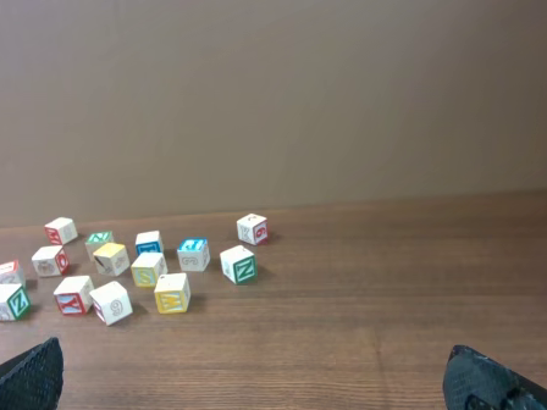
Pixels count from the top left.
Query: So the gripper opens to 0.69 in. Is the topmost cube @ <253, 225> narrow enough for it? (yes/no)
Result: No
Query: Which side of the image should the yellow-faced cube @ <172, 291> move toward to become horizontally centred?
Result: Right
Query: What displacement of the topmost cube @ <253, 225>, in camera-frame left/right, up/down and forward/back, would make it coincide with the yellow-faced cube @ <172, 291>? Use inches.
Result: Left 3.3 in; down 2.6 in; back 4.6 in
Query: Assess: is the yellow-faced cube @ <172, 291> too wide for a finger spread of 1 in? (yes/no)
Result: Yes
